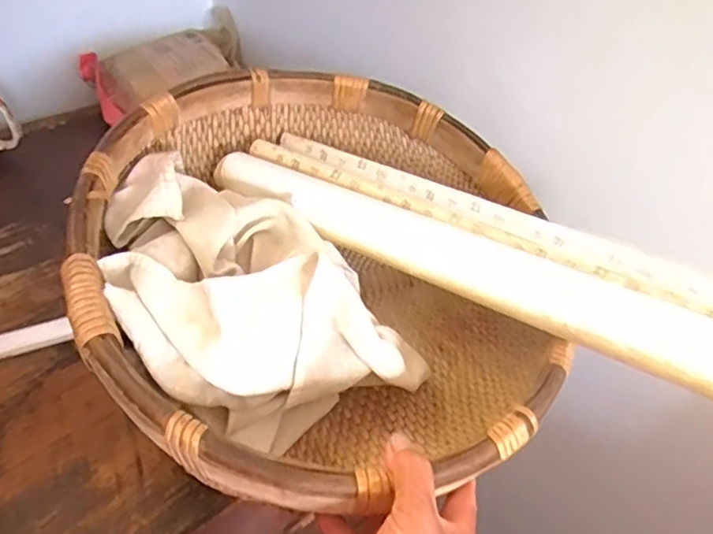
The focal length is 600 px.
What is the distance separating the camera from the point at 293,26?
107.4 centimetres

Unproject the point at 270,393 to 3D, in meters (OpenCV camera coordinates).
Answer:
(-0.061, 0.089, 0.424)

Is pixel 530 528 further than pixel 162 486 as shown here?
Yes

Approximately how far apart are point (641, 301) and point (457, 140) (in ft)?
0.82

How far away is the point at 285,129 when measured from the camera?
636mm

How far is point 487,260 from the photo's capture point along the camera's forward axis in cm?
46.7

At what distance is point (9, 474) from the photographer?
449mm

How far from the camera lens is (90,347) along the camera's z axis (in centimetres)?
37.8

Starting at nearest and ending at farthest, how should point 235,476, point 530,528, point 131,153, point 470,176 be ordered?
point 235,476 < point 131,153 < point 470,176 < point 530,528

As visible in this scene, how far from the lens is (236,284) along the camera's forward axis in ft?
1.37

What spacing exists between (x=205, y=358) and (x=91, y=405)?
0.519 feet

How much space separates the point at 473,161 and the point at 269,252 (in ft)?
0.76

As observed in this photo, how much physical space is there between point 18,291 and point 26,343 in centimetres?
9.0

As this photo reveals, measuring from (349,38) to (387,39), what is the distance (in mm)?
75

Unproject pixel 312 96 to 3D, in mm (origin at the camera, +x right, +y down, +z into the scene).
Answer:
(-45, -176, 618)

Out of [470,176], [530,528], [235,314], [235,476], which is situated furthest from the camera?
[530,528]

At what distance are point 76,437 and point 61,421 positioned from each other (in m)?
0.02

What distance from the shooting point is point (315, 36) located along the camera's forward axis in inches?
43.77

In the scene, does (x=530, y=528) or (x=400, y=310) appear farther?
(x=530, y=528)

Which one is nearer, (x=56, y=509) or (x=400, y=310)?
(x=56, y=509)

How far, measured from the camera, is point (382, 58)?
1.14 meters

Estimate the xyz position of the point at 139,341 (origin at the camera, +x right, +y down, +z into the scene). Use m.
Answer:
(-0.147, 0.051, 0.407)

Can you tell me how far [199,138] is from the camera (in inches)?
23.22
